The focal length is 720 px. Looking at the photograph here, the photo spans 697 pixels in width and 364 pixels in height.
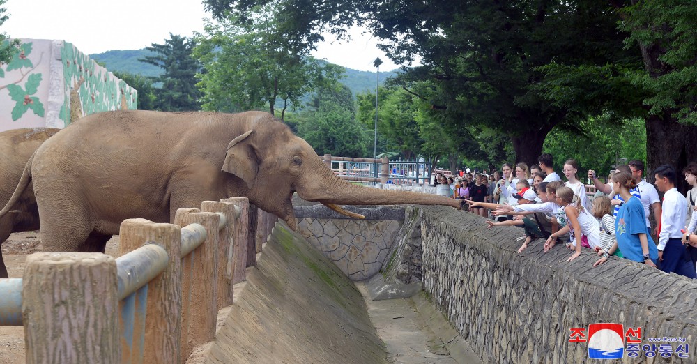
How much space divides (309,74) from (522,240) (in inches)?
1309

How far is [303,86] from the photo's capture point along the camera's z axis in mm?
41469

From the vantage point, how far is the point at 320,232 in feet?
63.0

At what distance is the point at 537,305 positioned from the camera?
6855 millimetres

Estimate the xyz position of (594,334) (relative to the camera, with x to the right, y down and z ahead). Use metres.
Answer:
(1.78, 1.10, 5.21)

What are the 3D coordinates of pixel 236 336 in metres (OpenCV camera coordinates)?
(-0.82, 1.14, 5.30)

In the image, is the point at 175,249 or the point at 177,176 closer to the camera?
the point at 175,249

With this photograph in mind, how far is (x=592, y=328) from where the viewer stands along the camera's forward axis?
5.29 meters

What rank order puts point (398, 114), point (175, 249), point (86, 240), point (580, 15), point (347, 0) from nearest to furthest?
point (175, 249) < point (86, 240) < point (580, 15) < point (347, 0) < point (398, 114)

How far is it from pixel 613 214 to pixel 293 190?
12.0ft

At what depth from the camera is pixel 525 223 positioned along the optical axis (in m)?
7.13

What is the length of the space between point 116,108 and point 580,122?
1518 centimetres

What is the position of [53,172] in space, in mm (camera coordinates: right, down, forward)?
(-2922, -93, 7129)

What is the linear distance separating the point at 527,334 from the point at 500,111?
11917 mm

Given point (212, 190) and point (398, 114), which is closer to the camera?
point (212, 190)

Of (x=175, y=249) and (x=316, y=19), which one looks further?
(x=316, y=19)

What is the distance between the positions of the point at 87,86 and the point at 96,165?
42.0 feet

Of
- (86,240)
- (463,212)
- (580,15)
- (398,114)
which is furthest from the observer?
(398,114)

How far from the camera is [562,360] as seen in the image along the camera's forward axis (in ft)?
19.9

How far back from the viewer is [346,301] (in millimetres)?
13609

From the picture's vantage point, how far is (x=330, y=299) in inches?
471

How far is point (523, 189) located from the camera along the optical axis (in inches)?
343

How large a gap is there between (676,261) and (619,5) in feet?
33.2
